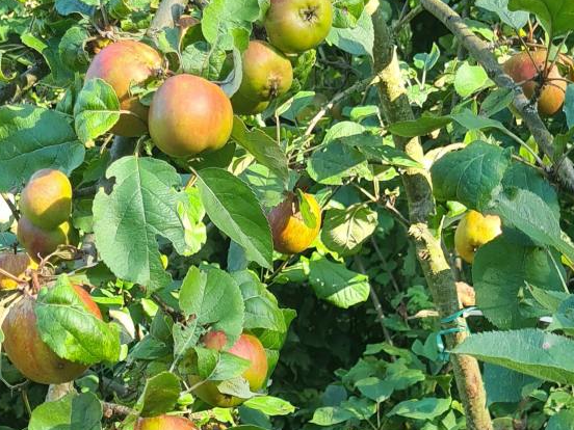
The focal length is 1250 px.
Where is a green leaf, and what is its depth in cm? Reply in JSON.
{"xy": [557, 361], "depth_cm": 66.6}
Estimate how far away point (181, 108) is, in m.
0.854
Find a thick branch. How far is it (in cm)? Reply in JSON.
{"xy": [517, 98], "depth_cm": 104.4}
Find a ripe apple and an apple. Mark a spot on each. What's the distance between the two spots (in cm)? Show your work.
Ripe apple: pixel (35, 346), depth ≈ 87.6 cm
Apple: pixel (125, 78), depth ≈ 88.5 cm
Difference across the image ≈ 19.7 cm
Depth difference = 88.5 - 87.6 = 0.9 cm
Total distance = sqrt(difference across the image^2 + depth difference^2) = sqrt(19.7^2 + 0.9^2) = 19.7 cm
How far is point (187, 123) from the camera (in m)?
0.856
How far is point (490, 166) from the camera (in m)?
0.968
